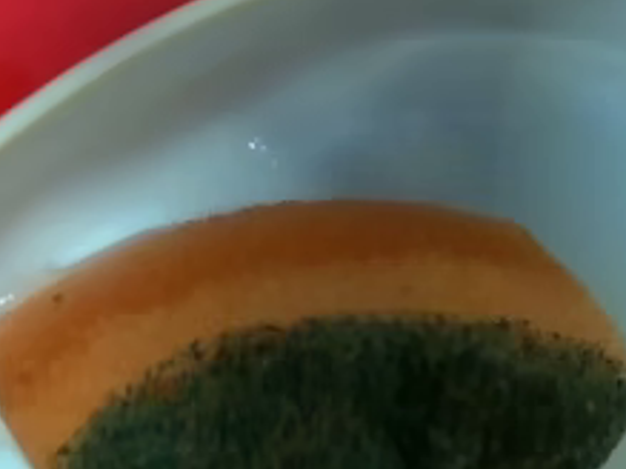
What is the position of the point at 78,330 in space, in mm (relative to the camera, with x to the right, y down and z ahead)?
(-22, 9, 87)

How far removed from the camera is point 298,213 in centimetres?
10.0

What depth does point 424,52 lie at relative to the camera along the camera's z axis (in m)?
0.103

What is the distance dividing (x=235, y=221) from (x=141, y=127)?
0.014 meters

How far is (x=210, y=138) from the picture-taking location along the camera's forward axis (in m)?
0.097

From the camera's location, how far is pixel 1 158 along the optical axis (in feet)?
0.288

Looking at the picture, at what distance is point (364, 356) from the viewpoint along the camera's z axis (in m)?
0.081

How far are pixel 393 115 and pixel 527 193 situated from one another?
0.068 feet

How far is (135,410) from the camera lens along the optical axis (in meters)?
0.081

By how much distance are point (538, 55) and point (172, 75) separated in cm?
4.3

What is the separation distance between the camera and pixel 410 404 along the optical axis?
3.20 inches

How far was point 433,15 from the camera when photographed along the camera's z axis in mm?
100

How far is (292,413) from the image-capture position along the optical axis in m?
0.080

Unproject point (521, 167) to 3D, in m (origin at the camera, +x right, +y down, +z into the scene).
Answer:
(0.025, -0.008, 0.112)

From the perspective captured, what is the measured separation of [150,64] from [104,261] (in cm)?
2.0

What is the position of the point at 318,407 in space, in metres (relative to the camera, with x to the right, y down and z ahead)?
(0.001, 0.015, 0.080)

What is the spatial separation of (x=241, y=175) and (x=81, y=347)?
2.5cm
